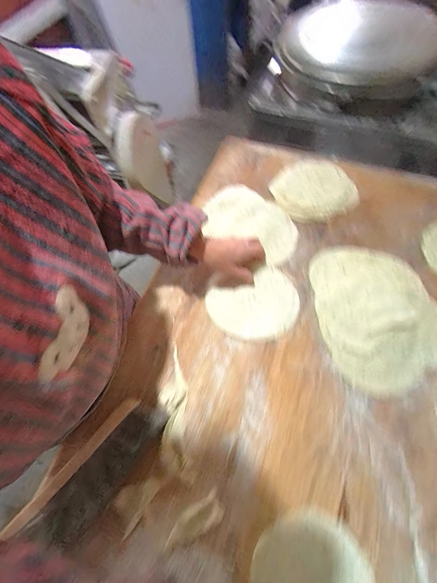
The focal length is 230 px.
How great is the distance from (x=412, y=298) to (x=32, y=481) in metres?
0.724

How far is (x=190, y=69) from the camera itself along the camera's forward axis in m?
1.974

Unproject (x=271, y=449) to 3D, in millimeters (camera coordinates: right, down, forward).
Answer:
(84, 248, 361)

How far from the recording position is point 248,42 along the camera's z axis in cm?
199.0

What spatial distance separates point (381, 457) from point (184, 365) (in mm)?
329

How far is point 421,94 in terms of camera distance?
0.811 meters

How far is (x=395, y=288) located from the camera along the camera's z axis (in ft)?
1.388

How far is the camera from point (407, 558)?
0.972 ft

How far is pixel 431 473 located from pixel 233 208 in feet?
1.829

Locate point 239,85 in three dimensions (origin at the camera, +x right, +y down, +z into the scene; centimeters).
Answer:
(19.6, -193.4, 216.0)

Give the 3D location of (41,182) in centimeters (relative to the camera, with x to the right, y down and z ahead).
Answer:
(-14.0, -8.7, 18.2)

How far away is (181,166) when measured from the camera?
1.987 metres

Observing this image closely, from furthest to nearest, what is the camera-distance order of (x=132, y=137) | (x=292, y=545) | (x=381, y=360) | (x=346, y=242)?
1. (x=132, y=137)
2. (x=346, y=242)
3. (x=381, y=360)
4. (x=292, y=545)

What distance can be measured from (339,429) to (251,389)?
0.145 meters

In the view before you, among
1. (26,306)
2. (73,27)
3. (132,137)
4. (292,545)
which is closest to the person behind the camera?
(26,306)

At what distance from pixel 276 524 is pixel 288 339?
0.260m

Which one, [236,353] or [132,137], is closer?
[236,353]

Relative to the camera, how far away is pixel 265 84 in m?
1.013

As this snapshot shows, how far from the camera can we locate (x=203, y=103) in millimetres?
2190

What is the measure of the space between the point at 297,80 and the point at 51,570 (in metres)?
1.353

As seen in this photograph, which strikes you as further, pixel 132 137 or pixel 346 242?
pixel 132 137

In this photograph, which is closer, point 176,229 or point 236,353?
point 176,229

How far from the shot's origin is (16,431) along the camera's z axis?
181mm
